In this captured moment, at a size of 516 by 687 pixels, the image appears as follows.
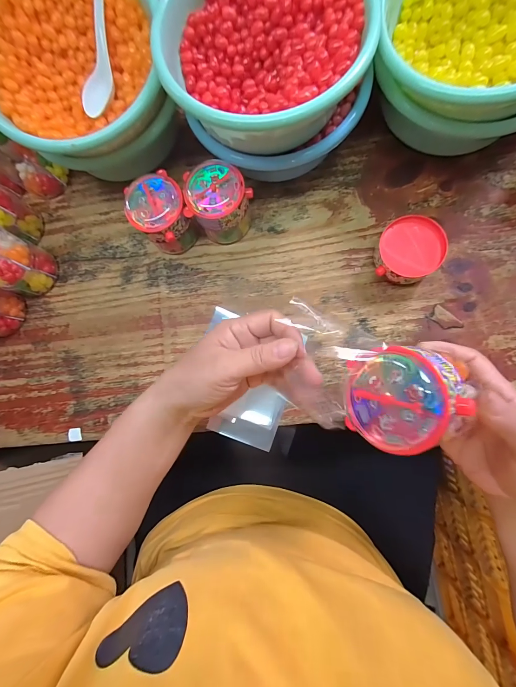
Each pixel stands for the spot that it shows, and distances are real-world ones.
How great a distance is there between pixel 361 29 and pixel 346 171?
124 millimetres

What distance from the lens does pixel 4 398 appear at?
1.267 ft

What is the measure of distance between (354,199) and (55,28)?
349mm

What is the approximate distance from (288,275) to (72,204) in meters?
0.306

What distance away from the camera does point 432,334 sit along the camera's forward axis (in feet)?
1.105

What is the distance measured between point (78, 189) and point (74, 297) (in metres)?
0.148

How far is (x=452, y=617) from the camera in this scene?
0.544 m

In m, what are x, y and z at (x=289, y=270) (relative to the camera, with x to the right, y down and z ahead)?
(0.038, -0.090, 0.363)

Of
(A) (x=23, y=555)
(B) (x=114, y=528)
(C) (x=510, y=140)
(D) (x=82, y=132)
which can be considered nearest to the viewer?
(A) (x=23, y=555)

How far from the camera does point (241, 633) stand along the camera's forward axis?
17.6 centimetres

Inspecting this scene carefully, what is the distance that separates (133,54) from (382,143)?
0.286m

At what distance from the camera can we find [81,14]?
0.290 metres

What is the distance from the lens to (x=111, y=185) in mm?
397

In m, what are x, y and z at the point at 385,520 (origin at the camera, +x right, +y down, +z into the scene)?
(0.157, 0.218, 0.365)

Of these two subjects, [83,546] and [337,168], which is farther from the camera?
[337,168]

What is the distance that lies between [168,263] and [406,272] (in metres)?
0.280

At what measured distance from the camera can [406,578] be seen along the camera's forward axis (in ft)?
1.113

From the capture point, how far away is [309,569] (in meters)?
0.224

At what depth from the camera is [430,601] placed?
57.1 centimetres

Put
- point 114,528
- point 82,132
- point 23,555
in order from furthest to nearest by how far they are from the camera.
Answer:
1. point 82,132
2. point 114,528
3. point 23,555

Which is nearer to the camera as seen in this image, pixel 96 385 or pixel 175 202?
pixel 175 202

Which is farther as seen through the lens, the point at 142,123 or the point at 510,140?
the point at 510,140

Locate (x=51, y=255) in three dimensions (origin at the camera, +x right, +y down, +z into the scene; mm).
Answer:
(-272, -116, 392)
